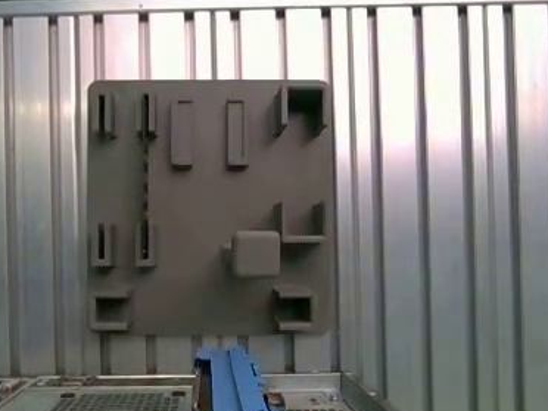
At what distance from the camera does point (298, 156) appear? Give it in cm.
Its depth is about 50.5 cm.

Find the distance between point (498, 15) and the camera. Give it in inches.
That's 21.5 in.

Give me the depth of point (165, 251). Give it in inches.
About 19.1 in.

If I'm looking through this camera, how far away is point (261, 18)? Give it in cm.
Approximately 52.2 cm.

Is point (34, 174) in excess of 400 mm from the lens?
yep

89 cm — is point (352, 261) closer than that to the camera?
yep

